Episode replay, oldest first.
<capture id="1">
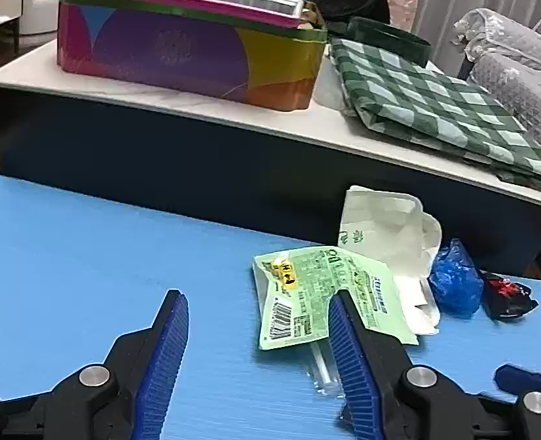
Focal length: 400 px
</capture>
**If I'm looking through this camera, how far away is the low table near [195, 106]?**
314 mm

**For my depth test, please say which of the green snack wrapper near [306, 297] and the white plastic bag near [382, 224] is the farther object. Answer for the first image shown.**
the white plastic bag

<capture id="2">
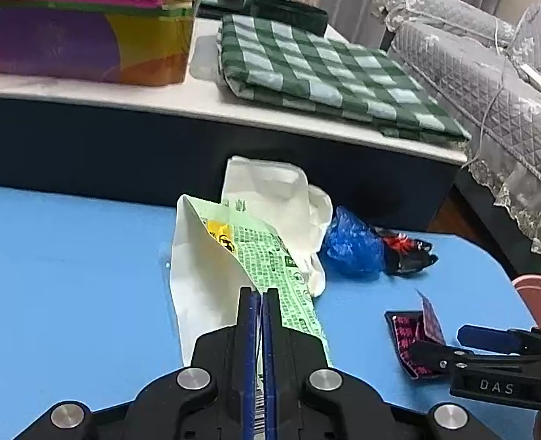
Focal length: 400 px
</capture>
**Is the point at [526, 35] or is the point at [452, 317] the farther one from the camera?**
the point at [526, 35]

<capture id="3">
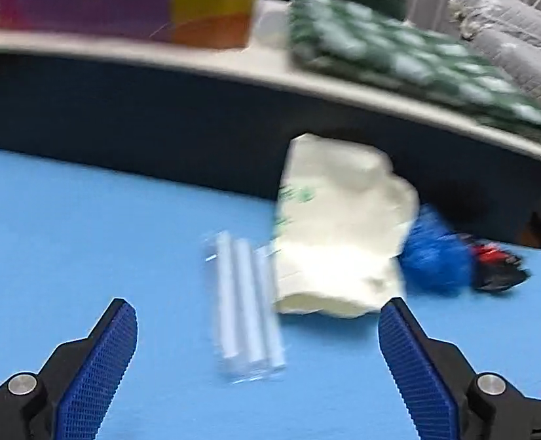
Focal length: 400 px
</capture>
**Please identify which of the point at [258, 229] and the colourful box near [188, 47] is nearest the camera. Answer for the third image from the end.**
the colourful box near [188, 47]

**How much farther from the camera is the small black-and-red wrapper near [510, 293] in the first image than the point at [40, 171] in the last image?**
47 mm

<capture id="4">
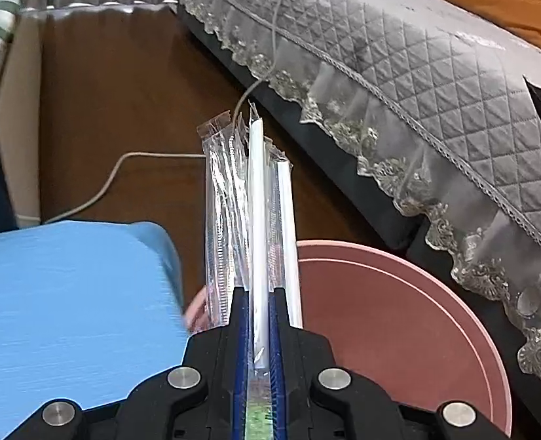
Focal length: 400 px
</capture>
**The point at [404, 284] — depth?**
340 mm

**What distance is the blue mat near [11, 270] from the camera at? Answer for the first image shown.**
261 mm

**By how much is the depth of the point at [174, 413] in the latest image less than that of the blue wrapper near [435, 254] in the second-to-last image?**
187 mm

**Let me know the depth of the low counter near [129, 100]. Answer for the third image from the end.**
309 mm

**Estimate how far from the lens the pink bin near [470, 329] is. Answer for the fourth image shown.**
301 mm

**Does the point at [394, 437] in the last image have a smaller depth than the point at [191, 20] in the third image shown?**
yes

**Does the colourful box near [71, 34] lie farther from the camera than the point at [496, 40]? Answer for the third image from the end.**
no

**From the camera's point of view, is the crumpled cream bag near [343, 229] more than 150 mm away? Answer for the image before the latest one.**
yes

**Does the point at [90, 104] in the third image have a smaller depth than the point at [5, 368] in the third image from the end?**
no

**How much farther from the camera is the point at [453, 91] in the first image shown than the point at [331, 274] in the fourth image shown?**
149 mm

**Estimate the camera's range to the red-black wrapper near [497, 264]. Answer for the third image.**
282 mm

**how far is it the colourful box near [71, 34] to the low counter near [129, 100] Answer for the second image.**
84 mm

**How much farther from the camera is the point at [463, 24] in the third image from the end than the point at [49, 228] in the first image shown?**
1245 mm

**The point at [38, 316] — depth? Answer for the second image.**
247 mm

